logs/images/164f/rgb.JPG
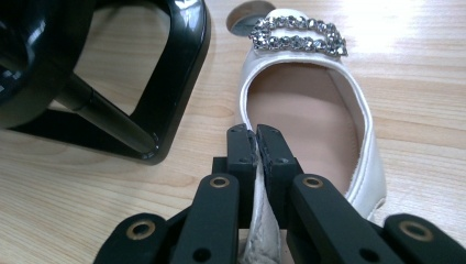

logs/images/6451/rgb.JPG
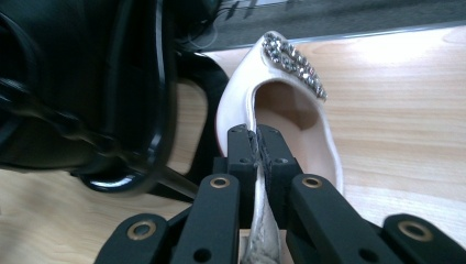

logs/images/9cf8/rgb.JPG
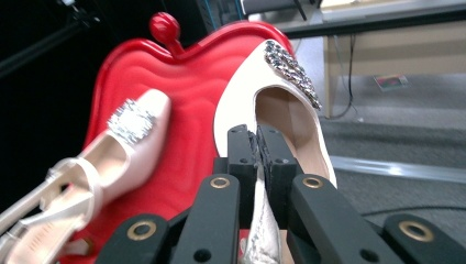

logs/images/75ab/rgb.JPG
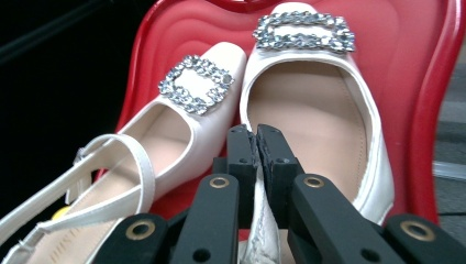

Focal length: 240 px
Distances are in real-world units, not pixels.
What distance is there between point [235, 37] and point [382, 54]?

4.7 inches

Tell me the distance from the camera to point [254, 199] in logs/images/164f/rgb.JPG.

3.3 inches

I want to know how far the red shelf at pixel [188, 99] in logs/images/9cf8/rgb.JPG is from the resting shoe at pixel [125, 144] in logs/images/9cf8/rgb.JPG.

3.4 inches

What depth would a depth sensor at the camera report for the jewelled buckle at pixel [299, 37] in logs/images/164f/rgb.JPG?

5.5 inches

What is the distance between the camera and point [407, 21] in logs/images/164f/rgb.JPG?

7.3 inches

